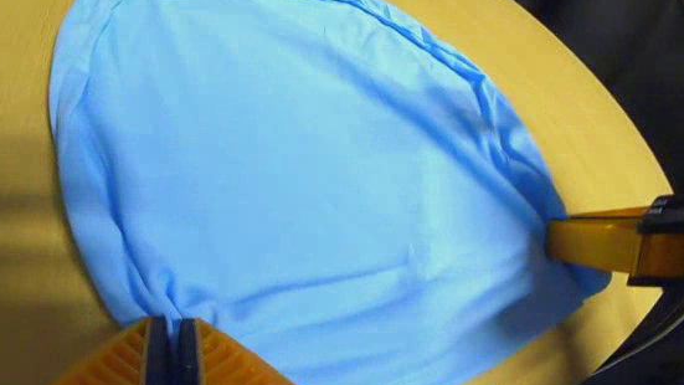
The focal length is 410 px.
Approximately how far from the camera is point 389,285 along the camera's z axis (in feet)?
0.615

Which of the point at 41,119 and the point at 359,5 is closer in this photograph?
the point at 41,119

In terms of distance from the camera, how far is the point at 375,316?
177 mm

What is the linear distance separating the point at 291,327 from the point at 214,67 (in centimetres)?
17.9

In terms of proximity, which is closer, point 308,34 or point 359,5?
point 308,34

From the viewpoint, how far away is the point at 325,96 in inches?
9.84

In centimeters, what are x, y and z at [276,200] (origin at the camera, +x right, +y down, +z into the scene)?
(-3.1, 0.4, 19.1)

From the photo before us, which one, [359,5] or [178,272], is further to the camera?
[359,5]

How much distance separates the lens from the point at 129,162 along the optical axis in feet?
0.558

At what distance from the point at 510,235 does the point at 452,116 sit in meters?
0.104

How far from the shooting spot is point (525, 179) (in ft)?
0.871

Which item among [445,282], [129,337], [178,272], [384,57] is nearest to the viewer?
[129,337]

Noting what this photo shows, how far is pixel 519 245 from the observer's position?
23.5 centimetres

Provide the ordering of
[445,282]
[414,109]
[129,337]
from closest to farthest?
1. [129,337]
2. [445,282]
3. [414,109]

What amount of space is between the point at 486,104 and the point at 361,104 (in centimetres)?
11.6

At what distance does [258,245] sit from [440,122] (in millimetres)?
164

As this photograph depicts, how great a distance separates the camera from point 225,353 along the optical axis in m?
0.113

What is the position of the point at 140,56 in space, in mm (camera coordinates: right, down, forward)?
(-122, -98, 216)

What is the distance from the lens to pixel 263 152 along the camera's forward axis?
20.5 cm

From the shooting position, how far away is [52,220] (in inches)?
5.51

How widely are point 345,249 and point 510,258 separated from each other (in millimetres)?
112

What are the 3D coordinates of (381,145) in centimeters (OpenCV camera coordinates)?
(2.5, -3.0, 24.1)

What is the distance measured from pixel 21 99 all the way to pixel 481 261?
0.923ft
